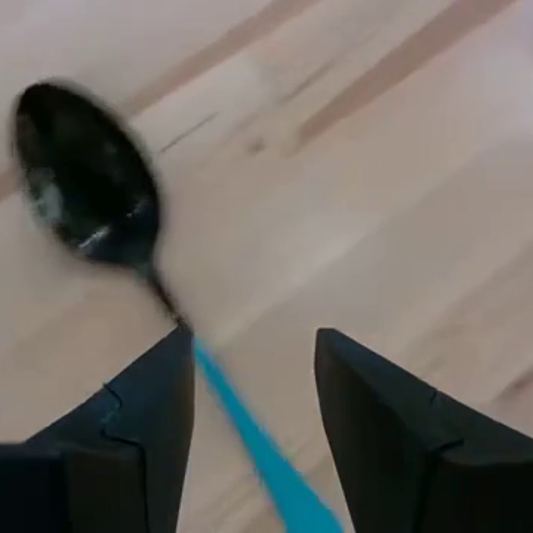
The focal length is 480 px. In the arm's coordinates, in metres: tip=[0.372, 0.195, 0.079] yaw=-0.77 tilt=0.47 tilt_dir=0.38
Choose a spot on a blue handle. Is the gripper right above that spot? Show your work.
Blue handle: pixel (252, 436)
Spot straight below the gripper: (210, 337)
Offset right in the image ≈ 0.016 m
Offset up in the image ≈ -0.037 m
Image right, in the arm's axes = (cos(yaw), sin(yaw)) = (cos(-0.77), sin(-0.77)) = (0.718, -0.696)
Image up, in the arm's axes = (-sin(yaw), cos(yaw)) = (0.696, 0.718)
Move = offset right × image right + offset up × image up = 0.016 × (0.718, -0.696) + (-0.037) × (0.696, 0.718) = (-0.014, -0.038) m
Target = tip + move = (0.372, 0.195) + (-0.014, -0.038) = (0.358, 0.157) m
Distance to move = √((-0.014)² + (-0.038)²) = 0.040 m
Lined up (within 0.02 m)? 0.040 ≥ 0.02, so no
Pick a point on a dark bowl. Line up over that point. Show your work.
Dark bowl: pixel (86, 176)
Spot straight below the gripper: (210, 337)
Offset right in the image ≈ -0.042 m
Offset up in the image ≈ 0.049 m
Image right, in the arm's axes = (cos(yaw), sin(yaw)) = (cos(-0.77), sin(-0.77)) = (0.718, -0.696)
Image up, in the arm's axes = (-sin(yaw), cos(yaw)) = (0.696, 0.718)
Move = offset right × image right + offset up × image up = -0.042 × (0.718, -0.696) + 0.049 × (0.696, 0.718) = (0.004, 0.064) m
Target = tip + move = (0.372, 0.195) + (0.004, 0.064) = (0.376, 0.259) m
Distance to move = √(0.004² + 0.064²) = 0.064 m
Lined up already (within 0.02 m)? 0.064 ≥ 0.02, so no
